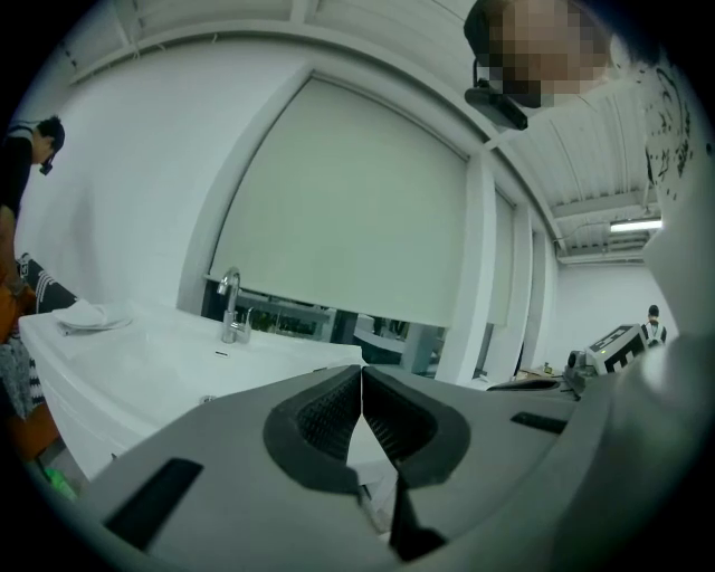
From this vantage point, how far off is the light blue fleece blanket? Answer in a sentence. I'd need a view that shows the light blue fleece blanket, and this one doesn't.
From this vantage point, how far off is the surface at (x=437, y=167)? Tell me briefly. Roughly 44.4 inches.
